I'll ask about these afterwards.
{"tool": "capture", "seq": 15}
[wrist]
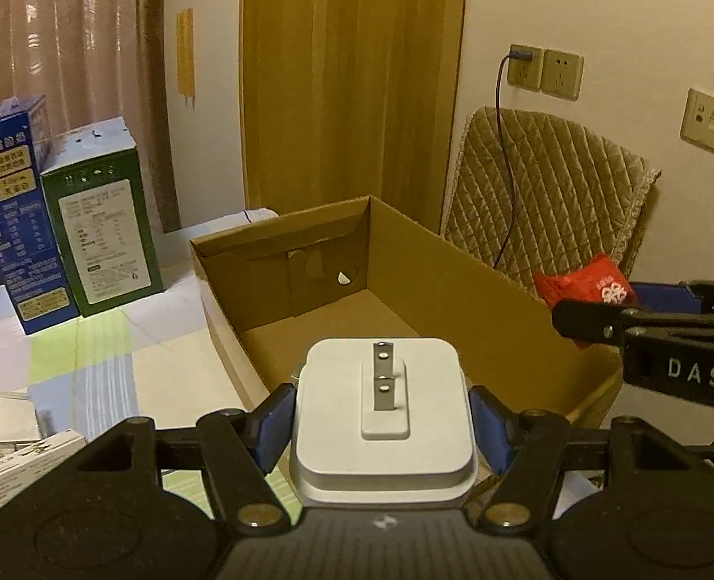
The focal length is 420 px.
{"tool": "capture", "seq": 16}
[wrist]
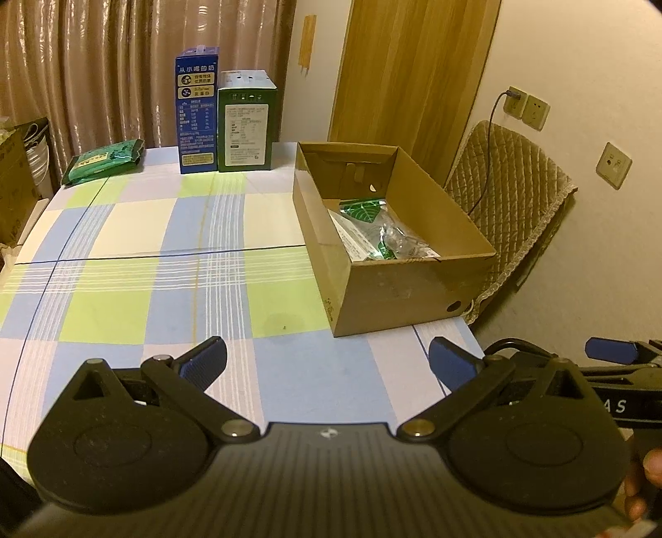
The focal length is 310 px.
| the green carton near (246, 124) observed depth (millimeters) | 603 |
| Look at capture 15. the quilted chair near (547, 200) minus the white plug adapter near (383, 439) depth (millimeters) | 589 |
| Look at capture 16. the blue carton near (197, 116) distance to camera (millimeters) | 561 |
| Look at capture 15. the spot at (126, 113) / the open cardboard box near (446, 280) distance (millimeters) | 1259 |
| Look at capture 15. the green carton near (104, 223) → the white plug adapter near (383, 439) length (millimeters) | 466 |
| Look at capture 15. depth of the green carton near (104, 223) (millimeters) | 442 |
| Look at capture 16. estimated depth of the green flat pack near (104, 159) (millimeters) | 570 |
